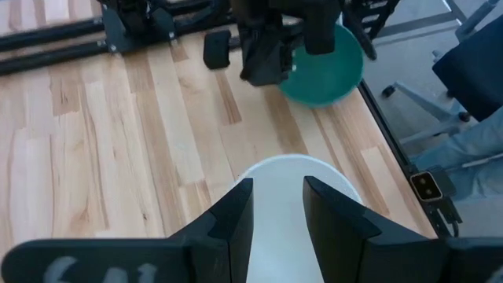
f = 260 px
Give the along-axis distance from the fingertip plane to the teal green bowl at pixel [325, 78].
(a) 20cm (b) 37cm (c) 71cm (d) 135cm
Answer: b
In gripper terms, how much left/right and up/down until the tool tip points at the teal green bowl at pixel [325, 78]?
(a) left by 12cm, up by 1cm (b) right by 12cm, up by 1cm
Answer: b
